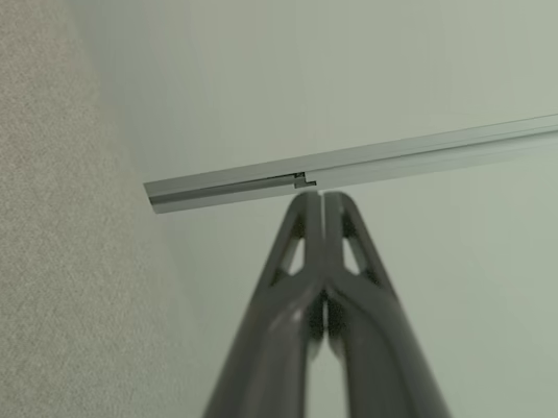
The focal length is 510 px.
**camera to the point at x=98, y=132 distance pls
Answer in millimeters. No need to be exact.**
~364 mm

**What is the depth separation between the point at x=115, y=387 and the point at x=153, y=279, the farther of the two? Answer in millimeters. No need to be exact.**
~85 mm

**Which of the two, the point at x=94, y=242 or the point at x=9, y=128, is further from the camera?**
the point at x=94, y=242

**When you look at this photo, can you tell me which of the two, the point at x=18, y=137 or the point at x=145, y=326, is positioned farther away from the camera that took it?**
the point at x=145, y=326

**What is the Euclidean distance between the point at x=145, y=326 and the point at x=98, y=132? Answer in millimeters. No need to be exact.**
~143 mm

